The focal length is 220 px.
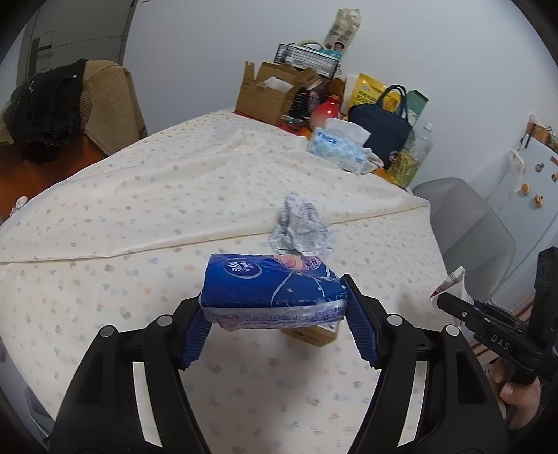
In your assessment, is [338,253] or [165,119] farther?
[165,119]

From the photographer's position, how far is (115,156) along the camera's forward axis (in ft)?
0.856

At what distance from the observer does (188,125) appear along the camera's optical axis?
0.421 metres

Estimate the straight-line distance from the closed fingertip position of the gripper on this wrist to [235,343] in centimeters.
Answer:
7.9

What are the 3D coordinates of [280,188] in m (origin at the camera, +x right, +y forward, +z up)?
(0.003, 0.343, 0.057)

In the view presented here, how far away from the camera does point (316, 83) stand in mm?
724

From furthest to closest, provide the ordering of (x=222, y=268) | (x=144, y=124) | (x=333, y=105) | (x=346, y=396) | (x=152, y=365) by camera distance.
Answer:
(x=333, y=105), (x=144, y=124), (x=346, y=396), (x=222, y=268), (x=152, y=365)

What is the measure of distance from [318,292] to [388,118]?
0.695 metres

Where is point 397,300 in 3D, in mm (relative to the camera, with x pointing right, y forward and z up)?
(163, 248, -105)

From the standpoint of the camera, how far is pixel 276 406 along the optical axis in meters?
0.125

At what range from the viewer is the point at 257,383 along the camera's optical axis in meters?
0.136

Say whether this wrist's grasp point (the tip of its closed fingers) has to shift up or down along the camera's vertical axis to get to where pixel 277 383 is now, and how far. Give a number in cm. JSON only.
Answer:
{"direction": "down", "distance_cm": 9.6}

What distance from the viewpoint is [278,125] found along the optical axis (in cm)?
60.7

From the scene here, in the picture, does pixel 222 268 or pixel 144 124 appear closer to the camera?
pixel 222 268

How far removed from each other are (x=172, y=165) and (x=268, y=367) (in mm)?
272

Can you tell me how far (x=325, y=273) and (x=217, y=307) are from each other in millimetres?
58

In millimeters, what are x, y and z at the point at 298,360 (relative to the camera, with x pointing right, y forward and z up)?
(17, 161, -120)

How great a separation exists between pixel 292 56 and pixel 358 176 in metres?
0.608

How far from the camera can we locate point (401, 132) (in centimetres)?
56.8

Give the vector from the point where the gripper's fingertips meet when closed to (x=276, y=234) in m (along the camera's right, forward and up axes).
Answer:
(-0.002, 0.116, 0.023)

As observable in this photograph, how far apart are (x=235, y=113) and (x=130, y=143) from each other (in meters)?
0.329

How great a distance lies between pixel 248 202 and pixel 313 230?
10.9cm

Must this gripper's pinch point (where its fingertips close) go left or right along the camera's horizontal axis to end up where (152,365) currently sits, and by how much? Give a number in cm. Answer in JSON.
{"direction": "left", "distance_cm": 3.9}

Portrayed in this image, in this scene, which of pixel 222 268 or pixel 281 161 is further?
pixel 281 161

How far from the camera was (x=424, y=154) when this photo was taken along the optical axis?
0.520m

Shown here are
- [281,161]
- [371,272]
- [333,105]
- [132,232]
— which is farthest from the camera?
[333,105]

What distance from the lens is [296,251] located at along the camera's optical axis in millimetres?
235
